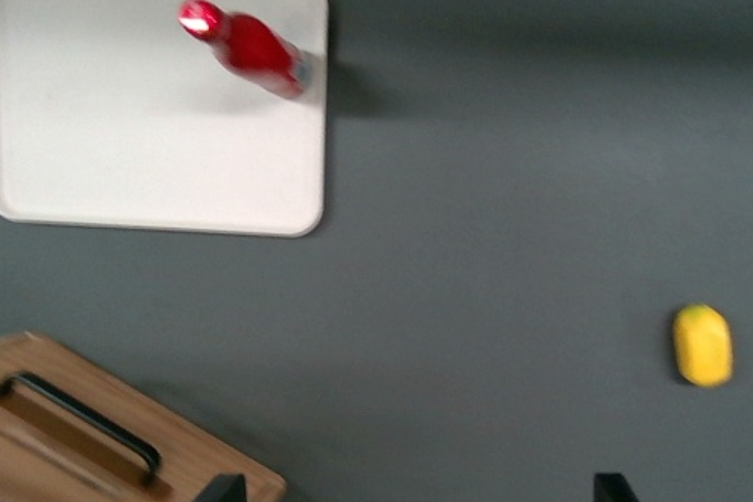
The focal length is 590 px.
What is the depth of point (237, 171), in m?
0.622
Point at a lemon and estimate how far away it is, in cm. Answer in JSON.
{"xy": [701, 344], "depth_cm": 56.7}
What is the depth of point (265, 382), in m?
0.649
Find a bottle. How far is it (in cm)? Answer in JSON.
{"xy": [253, 48], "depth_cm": 47.7}
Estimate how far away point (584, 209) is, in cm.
60.4
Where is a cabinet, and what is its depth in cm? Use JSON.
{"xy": [93, 450], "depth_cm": 53.0}
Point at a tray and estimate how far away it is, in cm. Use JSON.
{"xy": [110, 128], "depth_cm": 62.7}
